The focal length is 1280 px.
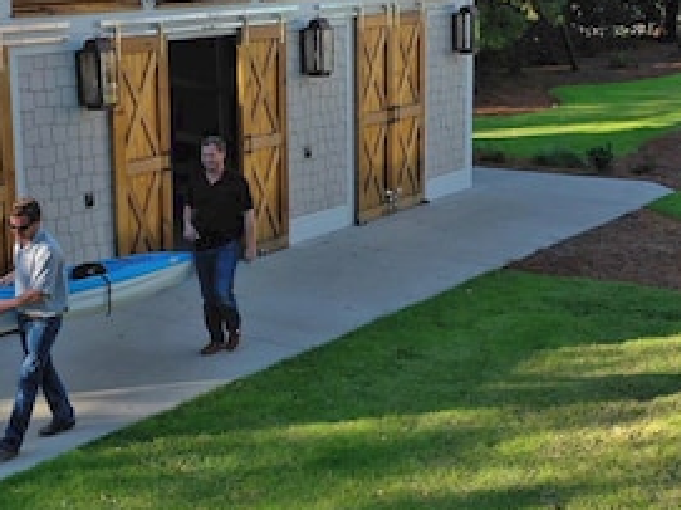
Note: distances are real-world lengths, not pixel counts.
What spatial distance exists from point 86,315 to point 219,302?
1.12 meters

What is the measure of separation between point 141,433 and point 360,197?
726cm

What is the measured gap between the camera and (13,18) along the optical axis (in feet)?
35.1

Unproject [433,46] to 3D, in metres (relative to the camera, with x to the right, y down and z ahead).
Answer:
(1.20, -2.72, 16.74)

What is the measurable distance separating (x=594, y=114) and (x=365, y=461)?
781 inches

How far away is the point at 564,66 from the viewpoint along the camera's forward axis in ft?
122

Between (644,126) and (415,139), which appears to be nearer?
(415,139)

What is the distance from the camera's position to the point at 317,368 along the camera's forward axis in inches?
395

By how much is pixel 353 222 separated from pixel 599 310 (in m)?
4.57

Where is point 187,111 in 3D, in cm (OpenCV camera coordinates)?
(-195, -182, 1613)

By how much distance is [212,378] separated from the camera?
32.4 ft

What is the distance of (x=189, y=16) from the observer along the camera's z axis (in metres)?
12.7

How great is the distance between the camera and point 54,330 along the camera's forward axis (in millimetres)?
8128

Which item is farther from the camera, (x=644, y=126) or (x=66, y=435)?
(x=644, y=126)

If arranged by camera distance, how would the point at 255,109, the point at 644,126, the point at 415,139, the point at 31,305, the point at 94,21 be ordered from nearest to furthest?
the point at 31,305, the point at 94,21, the point at 255,109, the point at 415,139, the point at 644,126

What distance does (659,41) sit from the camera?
4265cm

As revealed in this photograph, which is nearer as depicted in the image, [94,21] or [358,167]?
[94,21]

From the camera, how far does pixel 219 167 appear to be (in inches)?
395

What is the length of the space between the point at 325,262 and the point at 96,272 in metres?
3.98

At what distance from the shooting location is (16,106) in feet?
35.8

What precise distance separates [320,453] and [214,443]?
0.73 m

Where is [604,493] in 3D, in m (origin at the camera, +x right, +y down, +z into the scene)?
(1.52, 1.39, 7.63)

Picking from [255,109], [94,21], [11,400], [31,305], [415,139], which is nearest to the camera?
[31,305]
